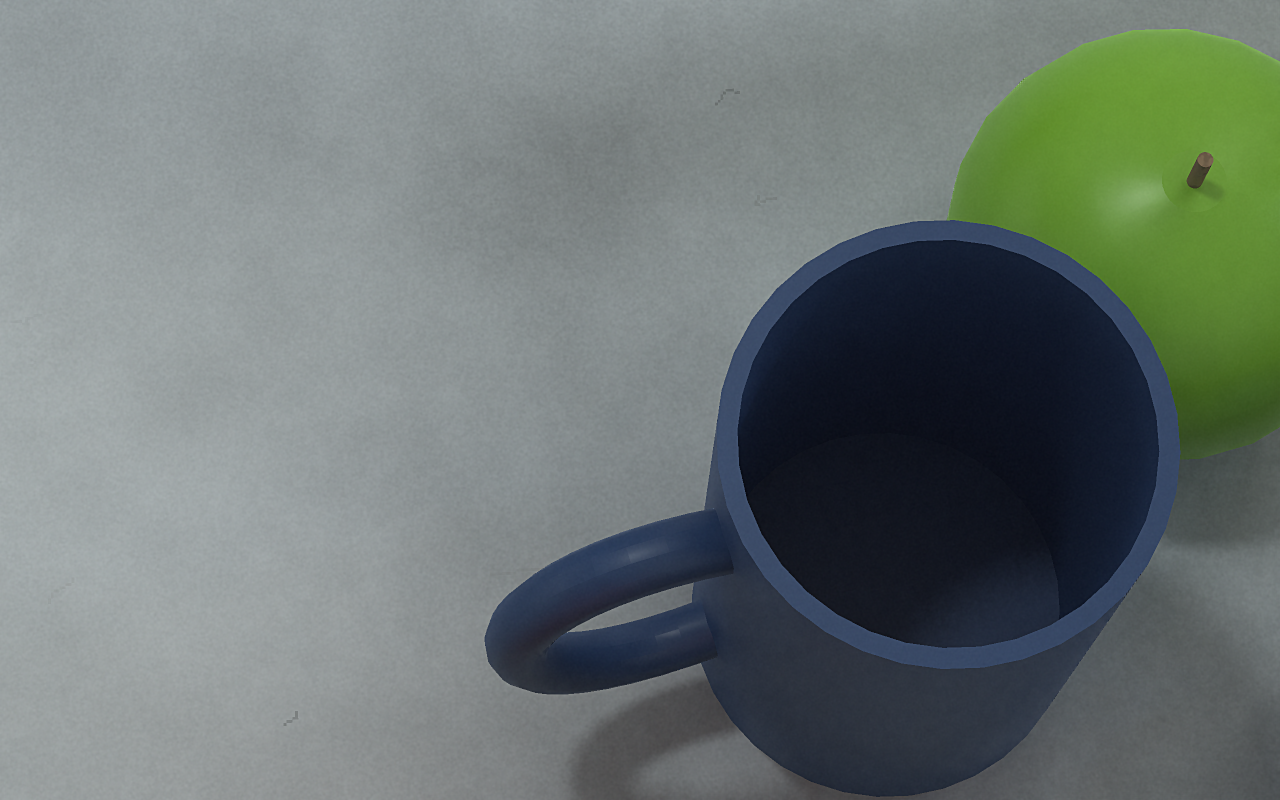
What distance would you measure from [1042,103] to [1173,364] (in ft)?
0.16

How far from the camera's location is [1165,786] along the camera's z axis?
0.60 meters

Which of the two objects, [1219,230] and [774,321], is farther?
[1219,230]

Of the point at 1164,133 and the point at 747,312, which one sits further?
the point at 747,312

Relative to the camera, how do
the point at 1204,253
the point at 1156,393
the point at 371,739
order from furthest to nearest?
the point at 371,739
the point at 1204,253
the point at 1156,393

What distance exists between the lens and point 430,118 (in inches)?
24.89

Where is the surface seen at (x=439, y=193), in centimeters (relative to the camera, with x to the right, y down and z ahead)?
(-3.6, -3.7, 62.8)

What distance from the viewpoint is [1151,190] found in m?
0.56

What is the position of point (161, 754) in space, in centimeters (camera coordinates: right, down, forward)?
(-8.1, 6.0, 60.1)

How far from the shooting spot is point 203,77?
0.63 meters

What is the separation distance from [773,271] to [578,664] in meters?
0.09

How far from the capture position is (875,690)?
20.30 inches

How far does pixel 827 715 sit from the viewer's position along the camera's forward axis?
0.55 meters

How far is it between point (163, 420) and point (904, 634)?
0.13 m

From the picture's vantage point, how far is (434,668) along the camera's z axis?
60.6 cm

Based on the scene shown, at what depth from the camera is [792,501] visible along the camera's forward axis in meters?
0.61

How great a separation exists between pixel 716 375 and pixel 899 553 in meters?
0.04
